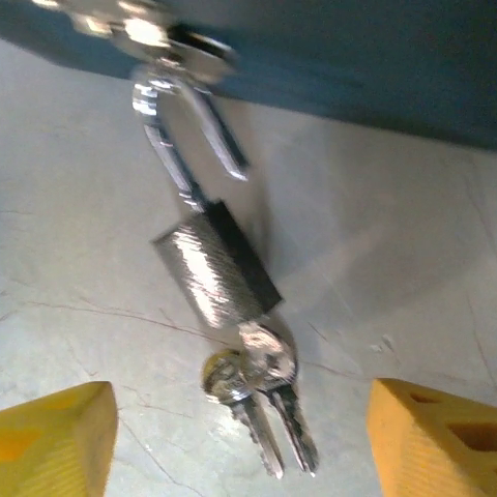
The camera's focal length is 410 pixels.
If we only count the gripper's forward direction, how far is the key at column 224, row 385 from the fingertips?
2.3 centimetres
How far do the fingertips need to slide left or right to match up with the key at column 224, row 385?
Left: 0.5 centimetres
